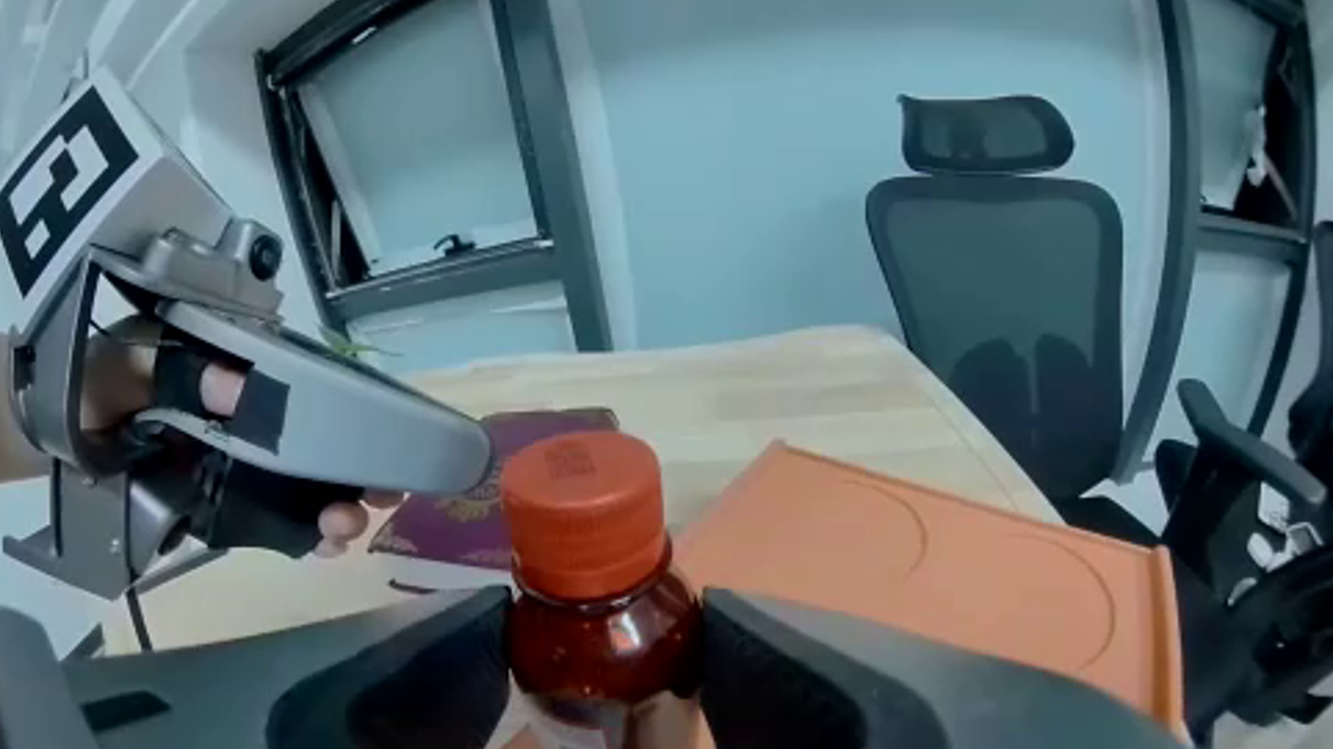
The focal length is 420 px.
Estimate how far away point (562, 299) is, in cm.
109.0
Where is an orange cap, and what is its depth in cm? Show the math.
Position in the image: (579, 496)
Endpoints: (509, 523), (661, 508)
Size in pixels = sqrt((661 - 509)^2 + (523 - 508)^2) = 153 px
Actual size ≈ 2.8 cm
Depth = focal length * actual size / size in pixels = 420 * 2.8 / 153 = 7.7 cm
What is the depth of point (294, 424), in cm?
9.7
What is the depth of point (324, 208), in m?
1.19
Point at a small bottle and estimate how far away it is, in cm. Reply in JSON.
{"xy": [604, 617], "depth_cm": 7.6}
